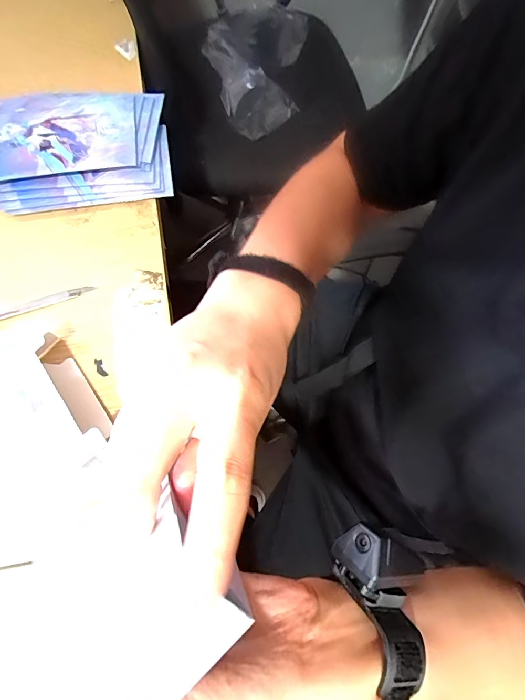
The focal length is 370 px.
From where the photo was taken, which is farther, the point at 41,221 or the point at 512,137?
the point at 41,221

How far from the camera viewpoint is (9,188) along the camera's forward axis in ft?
1.44

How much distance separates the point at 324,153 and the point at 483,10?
153 mm

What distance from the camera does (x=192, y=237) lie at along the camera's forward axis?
1147mm

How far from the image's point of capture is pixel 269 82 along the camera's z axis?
79.7cm

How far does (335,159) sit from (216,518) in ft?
1.16

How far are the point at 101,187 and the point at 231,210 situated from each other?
0.78m

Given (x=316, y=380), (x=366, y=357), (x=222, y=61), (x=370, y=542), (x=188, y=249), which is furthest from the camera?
(x=188, y=249)

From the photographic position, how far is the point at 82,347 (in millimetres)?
397

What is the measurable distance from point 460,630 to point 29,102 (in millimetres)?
714

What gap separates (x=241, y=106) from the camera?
2.473 ft

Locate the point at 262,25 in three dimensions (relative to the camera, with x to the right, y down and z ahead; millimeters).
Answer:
(-2, -712, 828)

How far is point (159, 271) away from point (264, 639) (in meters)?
0.36

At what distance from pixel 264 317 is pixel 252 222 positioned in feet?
3.30

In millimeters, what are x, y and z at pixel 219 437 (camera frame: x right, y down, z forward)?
(-18, 36, 153)

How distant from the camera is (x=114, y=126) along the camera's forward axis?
45.7cm

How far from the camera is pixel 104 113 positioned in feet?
1.53

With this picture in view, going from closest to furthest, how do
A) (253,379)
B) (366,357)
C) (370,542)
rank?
(253,379), (370,542), (366,357)

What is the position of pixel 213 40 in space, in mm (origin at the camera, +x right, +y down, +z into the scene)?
(-98, -612, 741)

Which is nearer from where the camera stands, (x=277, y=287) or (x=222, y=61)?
(x=277, y=287)

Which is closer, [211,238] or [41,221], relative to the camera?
[41,221]

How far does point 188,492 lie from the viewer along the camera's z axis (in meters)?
0.20

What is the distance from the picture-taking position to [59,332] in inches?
15.64
